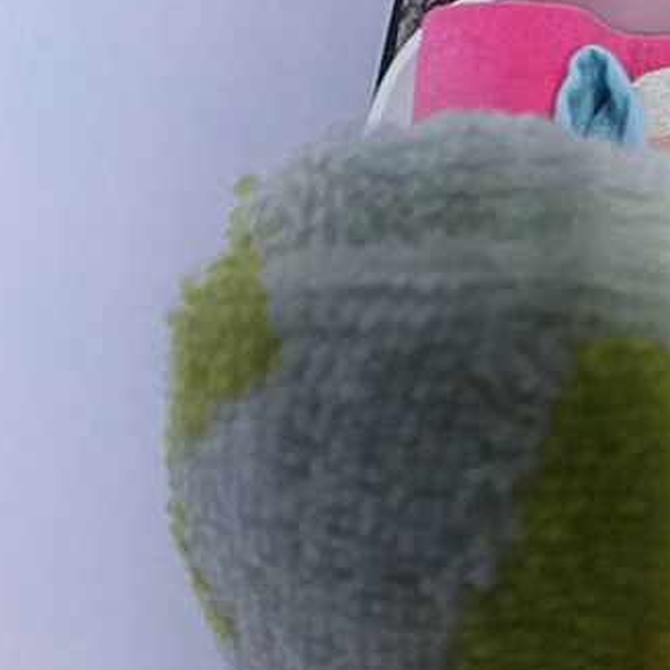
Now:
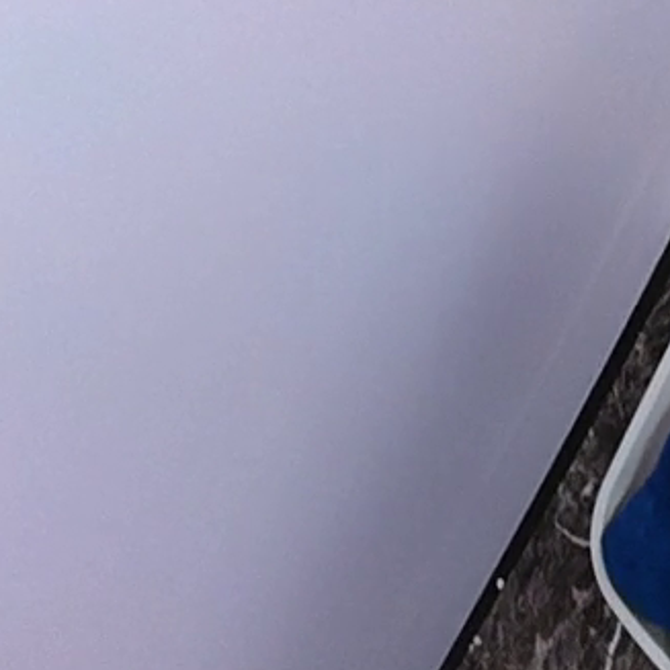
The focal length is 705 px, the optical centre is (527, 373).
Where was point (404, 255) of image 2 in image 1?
[39, 410]
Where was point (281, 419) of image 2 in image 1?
[3, 617]
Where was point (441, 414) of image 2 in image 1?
[159, 545]
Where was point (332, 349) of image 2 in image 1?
[15, 533]
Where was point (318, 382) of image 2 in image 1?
[18, 569]
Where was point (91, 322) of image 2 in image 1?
out of view
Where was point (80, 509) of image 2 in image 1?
out of view
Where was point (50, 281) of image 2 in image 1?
out of view
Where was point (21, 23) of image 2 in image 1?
out of view
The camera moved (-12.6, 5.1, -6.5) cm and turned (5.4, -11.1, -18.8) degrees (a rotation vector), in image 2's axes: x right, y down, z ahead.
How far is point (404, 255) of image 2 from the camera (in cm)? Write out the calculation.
In image 1: (39, 410)
Lens distortion: too large to triangulate
Depth ~ 44.2 cm
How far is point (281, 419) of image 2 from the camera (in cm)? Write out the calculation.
In image 1: (3, 617)
Lens distortion: too large to triangulate
Depth ~ 43.7 cm
